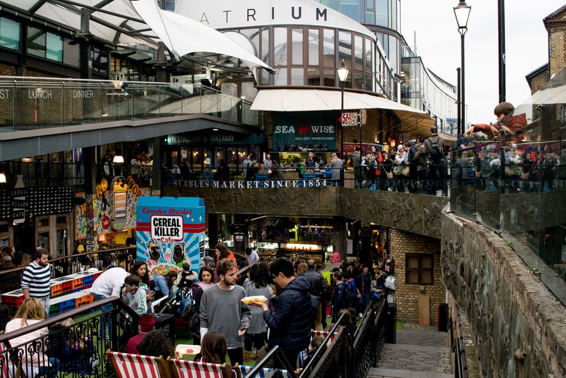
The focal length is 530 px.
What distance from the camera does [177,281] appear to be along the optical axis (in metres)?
10.8

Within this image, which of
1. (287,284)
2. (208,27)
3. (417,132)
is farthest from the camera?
(417,132)

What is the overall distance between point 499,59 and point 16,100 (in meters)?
11.0

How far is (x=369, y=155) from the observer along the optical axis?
76.7 ft

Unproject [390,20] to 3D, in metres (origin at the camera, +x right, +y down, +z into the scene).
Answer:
(9.91, -15.57, 49.33)

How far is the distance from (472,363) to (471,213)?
247cm

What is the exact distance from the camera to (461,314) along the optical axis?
1027cm

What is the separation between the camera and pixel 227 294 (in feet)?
21.3

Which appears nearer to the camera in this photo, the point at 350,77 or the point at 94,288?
the point at 94,288

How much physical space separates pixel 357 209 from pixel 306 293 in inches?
654

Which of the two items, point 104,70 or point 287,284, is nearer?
point 287,284

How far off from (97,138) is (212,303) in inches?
463

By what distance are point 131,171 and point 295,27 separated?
12767 millimetres

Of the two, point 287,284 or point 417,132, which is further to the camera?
point 417,132

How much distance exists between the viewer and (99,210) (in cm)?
2245

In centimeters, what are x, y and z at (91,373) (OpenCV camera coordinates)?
(-262, 252, 724)

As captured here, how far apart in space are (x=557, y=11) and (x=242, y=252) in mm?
20603

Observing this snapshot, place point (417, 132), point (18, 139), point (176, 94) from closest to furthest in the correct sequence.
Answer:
point (18, 139) → point (176, 94) → point (417, 132)

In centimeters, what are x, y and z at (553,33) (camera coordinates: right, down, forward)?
(1431, -824, 2868)

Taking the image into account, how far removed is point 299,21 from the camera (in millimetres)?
30569

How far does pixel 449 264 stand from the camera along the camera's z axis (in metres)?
10.9

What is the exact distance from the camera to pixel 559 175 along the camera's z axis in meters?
3.57

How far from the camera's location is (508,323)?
14.5 ft
